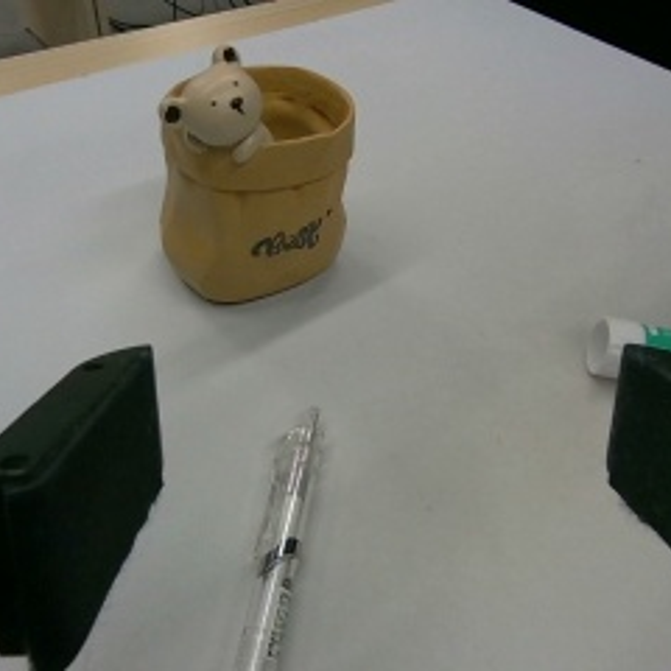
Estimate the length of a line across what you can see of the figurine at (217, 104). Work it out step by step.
Actual span ≈ 3.1 cm
Endpoints: (193, 80), (260, 147)
Apparent span = √((260 - 193)² + (147 - 80)²) = 95 px
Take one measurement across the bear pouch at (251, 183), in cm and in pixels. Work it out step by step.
Actual span ≈ 7.2 cm
Endpoints: (167, 181), (343, 187)
Apparent span = √((343 - 167)² + (187 - 181)²) = 176 px
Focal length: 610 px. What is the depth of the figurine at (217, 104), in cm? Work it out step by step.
Distance from the camera = focal length · actual span / apparent span = 610 · 3.1 / 95 = 19.9 cm
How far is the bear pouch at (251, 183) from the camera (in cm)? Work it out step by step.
Distance from the camera = focal length · actual span / apparent span = 610 · 7.2 / 176 = 25.0 cm
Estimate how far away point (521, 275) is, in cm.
30.6
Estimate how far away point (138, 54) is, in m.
0.475
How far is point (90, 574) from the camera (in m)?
0.075
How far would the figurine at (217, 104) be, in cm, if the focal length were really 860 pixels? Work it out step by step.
Distance from the camera = focal length · actual span / apparent span = 860 · 3.1 / 95 = 28.1 cm
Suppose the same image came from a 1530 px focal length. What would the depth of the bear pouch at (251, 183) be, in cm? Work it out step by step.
Distance from the camera = focal length · actual span / apparent span = 1530 · 7.2 / 176 = 62.6 cm
